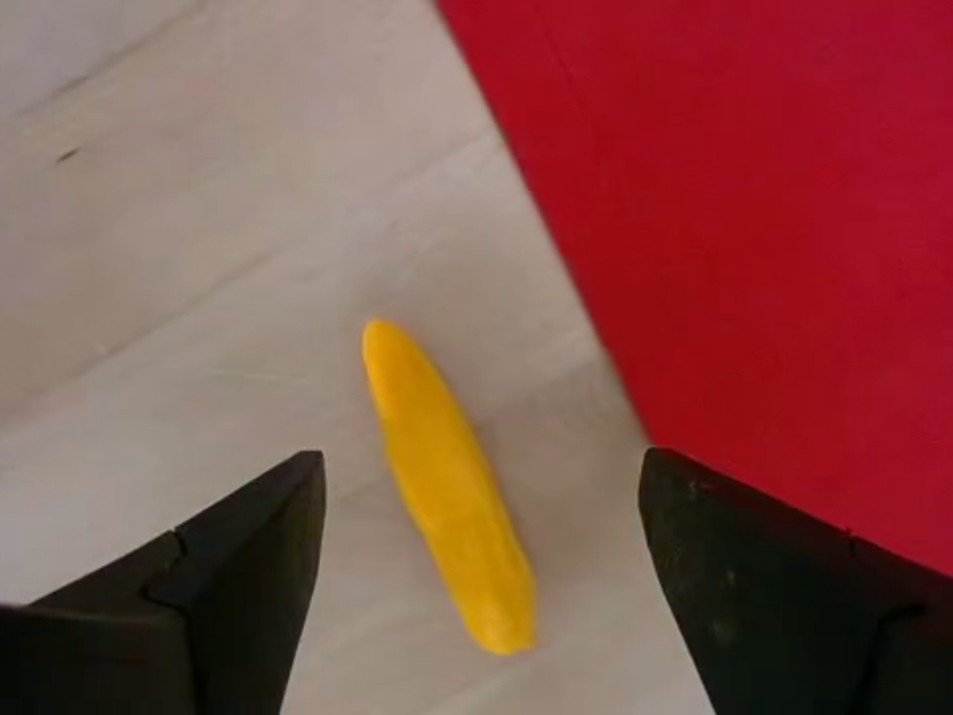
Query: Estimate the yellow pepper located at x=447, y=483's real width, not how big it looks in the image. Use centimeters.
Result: About 1.6cm, judging by the image.
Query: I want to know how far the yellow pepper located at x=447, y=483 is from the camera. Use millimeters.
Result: 108mm or so.
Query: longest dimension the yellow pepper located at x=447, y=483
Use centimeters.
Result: It's 6.4cm long.
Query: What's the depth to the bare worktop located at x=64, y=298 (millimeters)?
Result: Somewhere near 107mm.
